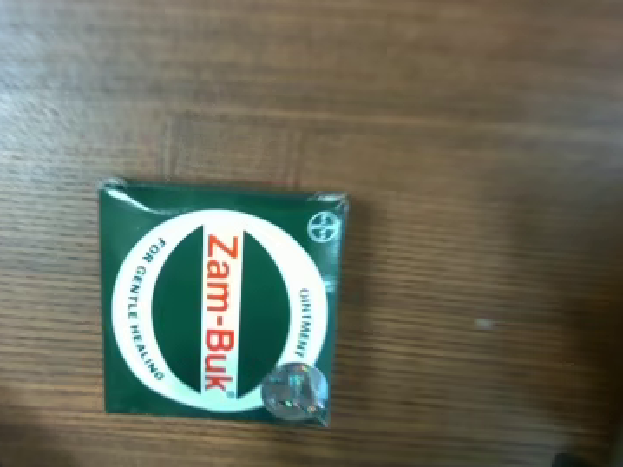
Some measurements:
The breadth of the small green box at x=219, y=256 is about 62 mm.
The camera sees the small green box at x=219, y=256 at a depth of 144 mm.
